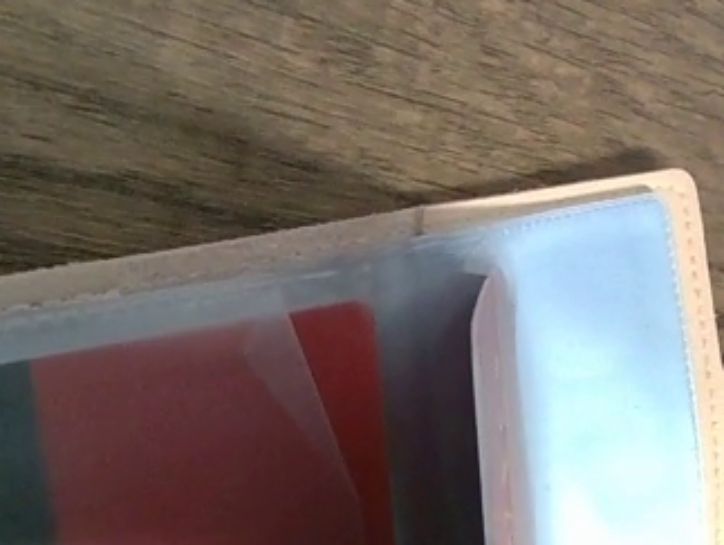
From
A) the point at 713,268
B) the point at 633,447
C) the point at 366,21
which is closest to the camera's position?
the point at 366,21

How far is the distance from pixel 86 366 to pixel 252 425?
20 mm

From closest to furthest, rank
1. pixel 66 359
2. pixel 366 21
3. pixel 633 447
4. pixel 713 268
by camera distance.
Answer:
pixel 66 359
pixel 366 21
pixel 633 447
pixel 713 268

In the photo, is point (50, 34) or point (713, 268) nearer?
point (50, 34)

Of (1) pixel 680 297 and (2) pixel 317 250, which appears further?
(1) pixel 680 297

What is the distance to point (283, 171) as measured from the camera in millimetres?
111

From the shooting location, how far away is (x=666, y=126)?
0.155 meters

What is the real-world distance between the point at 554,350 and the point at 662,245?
0.097 feet

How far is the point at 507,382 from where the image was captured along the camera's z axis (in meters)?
0.128

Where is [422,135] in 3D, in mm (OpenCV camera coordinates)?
(9, -19, 123)

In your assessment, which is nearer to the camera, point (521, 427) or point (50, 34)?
point (50, 34)

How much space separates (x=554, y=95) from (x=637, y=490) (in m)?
0.066

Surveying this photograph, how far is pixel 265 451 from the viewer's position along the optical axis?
0.352 feet

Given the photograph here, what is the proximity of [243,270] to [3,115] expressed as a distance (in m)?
0.029

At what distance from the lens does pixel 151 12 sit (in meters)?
0.101

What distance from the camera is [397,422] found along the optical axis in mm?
118

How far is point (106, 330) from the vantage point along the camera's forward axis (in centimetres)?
9.7

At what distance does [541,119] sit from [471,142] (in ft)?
0.051

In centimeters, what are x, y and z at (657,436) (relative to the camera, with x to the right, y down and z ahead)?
(5.0, 2.8, 14.3)

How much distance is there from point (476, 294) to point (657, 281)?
37mm

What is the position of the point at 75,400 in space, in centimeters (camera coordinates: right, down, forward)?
(-2.9, 1.3, 9.6)

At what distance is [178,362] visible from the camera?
102 millimetres

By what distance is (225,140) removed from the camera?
0.349ft
